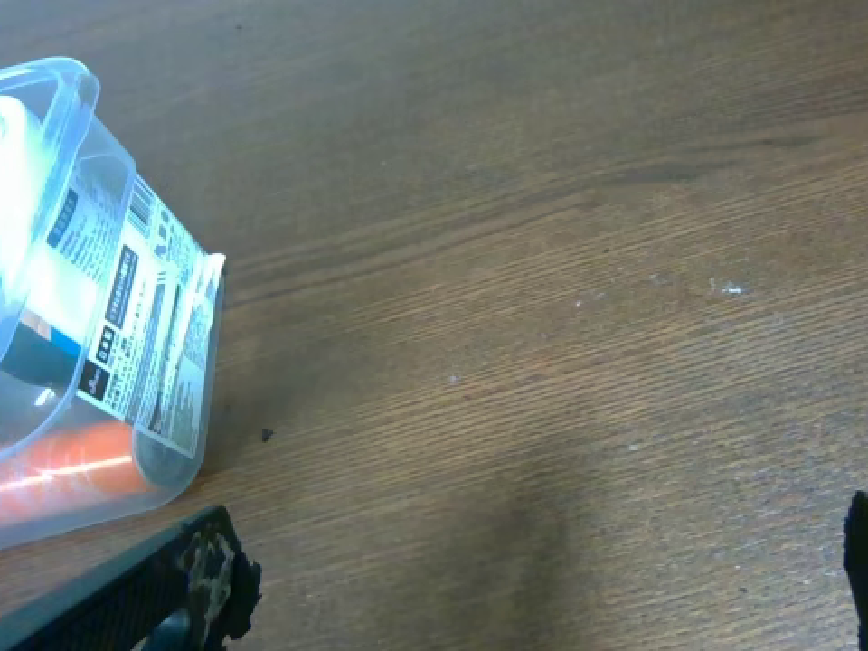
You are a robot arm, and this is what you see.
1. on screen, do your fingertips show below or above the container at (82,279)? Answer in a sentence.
In the image, the fingertips are below the container at (82,279).
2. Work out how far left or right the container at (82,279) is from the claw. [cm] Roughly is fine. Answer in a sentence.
The lateral shift required before the jaws line up with the container at (82,279) is 13 cm left.
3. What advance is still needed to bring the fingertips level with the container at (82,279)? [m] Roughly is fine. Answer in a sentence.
The forward distance from the fingertips along the approach axis to the container at (82,279) is 0.09 m.
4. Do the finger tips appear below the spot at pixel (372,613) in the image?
No.
